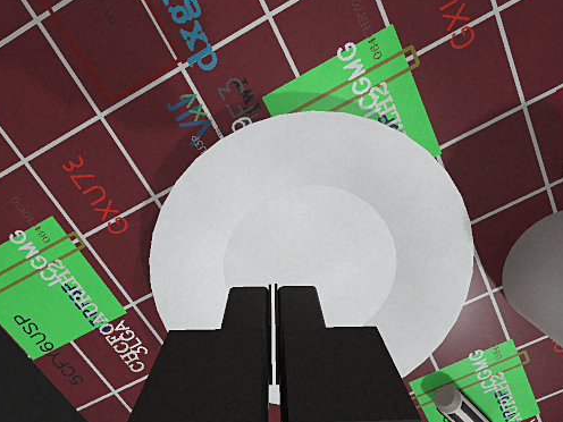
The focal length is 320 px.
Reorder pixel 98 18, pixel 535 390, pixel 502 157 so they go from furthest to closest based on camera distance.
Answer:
pixel 535 390
pixel 502 157
pixel 98 18

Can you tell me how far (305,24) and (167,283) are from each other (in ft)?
0.565

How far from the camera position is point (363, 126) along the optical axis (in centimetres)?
17.8

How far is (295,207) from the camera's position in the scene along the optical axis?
20.2 centimetres

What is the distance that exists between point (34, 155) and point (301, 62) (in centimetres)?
16.8

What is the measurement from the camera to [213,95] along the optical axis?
18.7 cm

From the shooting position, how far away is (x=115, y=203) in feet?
0.665

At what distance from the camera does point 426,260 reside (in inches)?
8.19

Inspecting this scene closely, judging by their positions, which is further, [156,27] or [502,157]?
[502,157]

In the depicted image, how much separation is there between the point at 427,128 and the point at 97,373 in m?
0.285

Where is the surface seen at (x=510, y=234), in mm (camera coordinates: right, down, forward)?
(152, 16, 216)

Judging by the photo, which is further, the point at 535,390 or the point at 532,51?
the point at 535,390

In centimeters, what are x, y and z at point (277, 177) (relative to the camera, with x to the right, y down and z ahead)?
(-0.2, -2.0, 19.3)

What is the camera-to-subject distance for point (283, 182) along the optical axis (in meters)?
0.196

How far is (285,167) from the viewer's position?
0.623 ft

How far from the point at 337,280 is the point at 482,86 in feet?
0.480

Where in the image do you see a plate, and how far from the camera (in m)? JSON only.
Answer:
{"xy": [318, 230], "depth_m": 0.207}

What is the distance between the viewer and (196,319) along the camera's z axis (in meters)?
0.213
